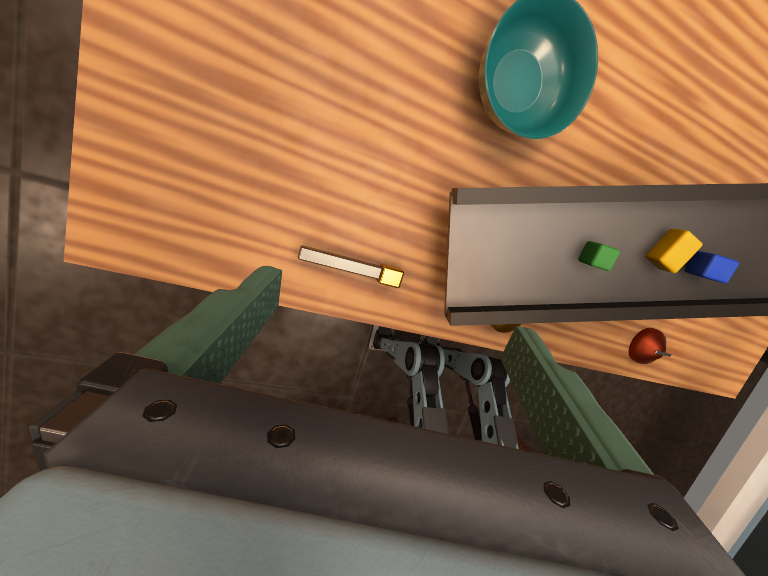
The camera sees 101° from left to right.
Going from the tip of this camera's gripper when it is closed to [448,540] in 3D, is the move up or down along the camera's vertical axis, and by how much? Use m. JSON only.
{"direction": "down", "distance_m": 0.024}

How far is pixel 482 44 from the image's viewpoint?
393 mm

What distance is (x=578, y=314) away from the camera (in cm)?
41.1

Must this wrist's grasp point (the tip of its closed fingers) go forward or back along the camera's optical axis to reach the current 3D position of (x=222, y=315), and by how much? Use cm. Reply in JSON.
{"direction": "back", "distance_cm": 5.0}

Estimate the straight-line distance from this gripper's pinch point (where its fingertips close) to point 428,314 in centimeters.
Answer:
34.3

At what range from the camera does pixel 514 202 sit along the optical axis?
0.365 metres

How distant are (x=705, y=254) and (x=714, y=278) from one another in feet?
0.103

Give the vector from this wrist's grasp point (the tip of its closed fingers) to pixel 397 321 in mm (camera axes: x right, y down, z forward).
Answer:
(14, 37, 328)

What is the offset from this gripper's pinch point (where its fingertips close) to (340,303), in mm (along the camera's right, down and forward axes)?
(-67, 9, 299)

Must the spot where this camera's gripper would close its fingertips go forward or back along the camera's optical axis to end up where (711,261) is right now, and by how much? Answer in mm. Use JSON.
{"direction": "forward", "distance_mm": 238}

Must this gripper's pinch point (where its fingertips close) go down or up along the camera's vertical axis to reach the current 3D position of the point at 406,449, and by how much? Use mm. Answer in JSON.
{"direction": "down", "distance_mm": 17}

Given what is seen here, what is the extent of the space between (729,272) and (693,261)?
0.036 metres

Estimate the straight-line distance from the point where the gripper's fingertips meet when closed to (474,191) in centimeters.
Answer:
25.9

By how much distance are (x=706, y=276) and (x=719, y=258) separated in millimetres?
24

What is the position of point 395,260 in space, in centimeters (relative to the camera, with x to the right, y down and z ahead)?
(1.6, -3.9, 45.1)

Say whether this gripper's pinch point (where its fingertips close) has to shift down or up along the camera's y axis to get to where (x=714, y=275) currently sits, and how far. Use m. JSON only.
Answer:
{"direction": "up", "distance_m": 0.029}

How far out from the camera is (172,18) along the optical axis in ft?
1.060

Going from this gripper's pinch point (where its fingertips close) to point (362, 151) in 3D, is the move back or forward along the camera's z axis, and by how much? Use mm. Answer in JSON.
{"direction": "forward", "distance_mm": 247}

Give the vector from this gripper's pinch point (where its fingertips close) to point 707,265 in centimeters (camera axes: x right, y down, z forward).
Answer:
(39.2, -4.1, 24.1)

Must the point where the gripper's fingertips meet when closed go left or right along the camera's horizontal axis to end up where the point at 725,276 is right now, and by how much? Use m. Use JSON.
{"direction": "right", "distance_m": 0.416}
